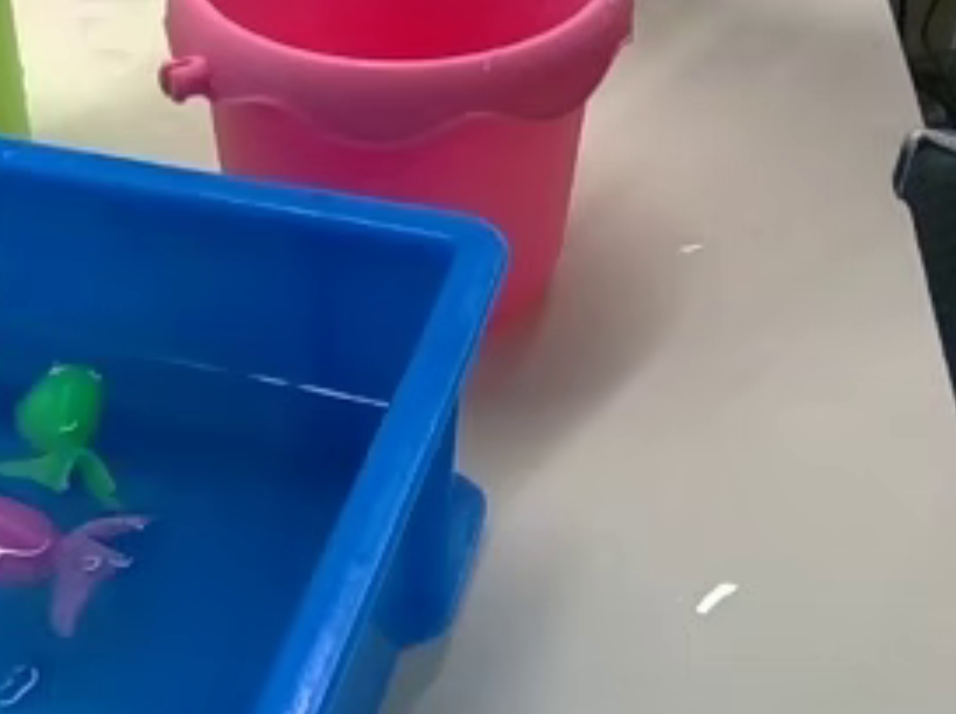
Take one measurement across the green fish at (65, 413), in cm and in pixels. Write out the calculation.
Actual size: about 2.8 cm
Endpoints: (47, 487), (78, 365)
Apparent size = sqrt((78 - 47)^2 + (487 - 365)^2) = 126 px
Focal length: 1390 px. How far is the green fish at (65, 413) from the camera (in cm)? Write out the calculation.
Distance from the camera = focal length * actual size / apparent size = 1390 * 2.8 / 126 = 30.9 cm
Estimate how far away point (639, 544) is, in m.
0.31
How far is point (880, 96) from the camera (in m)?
0.46
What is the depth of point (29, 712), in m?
0.27
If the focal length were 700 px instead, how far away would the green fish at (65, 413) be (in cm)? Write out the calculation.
Distance from the camera = focal length * actual size / apparent size = 700 * 2.8 / 126 = 15.6 cm
